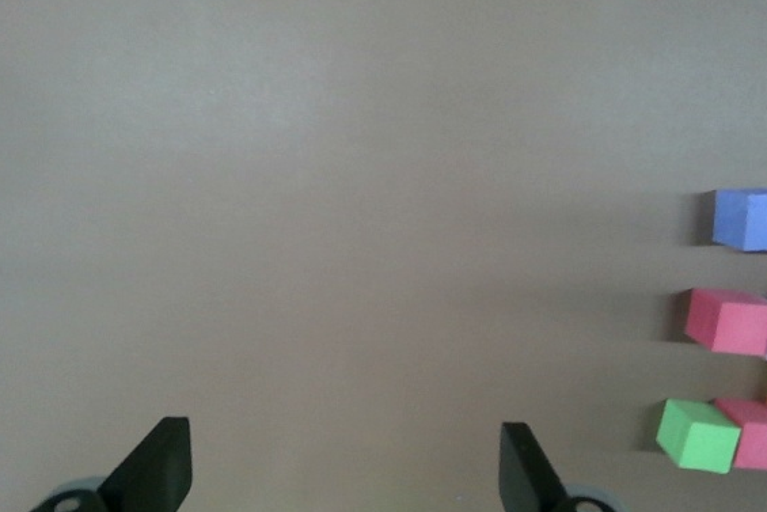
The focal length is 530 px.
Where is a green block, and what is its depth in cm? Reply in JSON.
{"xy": [698, 436], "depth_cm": 61.6}
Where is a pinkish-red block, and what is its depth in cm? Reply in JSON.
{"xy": [729, 321], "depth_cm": 58.6}
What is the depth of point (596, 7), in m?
0.578
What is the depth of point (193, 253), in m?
0.651
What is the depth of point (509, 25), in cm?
58.4
